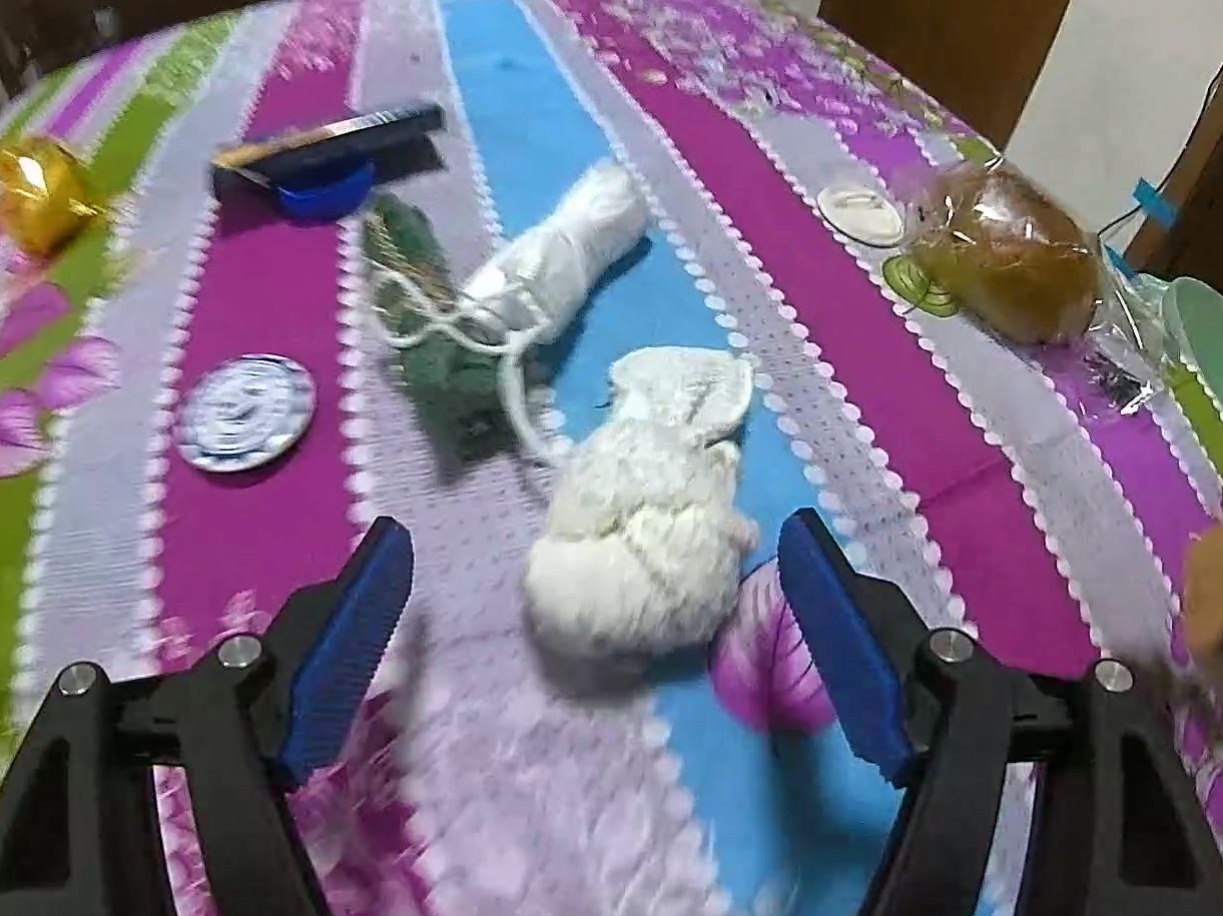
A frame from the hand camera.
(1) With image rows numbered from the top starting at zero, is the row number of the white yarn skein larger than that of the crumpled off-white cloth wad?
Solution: No.
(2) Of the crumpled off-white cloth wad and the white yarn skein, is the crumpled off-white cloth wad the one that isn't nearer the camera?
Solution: No.
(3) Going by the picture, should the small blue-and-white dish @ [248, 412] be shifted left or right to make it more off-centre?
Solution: Left.
